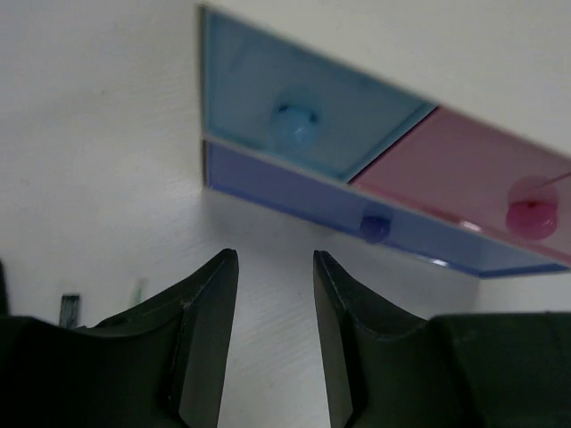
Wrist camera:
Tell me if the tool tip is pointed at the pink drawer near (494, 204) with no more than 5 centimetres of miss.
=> No.
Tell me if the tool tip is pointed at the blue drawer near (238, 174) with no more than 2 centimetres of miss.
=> No.
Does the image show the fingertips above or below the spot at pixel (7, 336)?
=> In the image, the fingertips are above the spot at pixel (7, 336).
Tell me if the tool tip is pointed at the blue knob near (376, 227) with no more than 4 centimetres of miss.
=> No.
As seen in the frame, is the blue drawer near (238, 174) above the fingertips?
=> Yes.
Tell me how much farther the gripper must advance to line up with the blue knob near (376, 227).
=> About 5.1 centimetres along the axis.
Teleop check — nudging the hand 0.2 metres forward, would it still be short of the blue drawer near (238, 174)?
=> No.
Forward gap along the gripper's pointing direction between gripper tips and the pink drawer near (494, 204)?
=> Something like 1.9 centimetres.
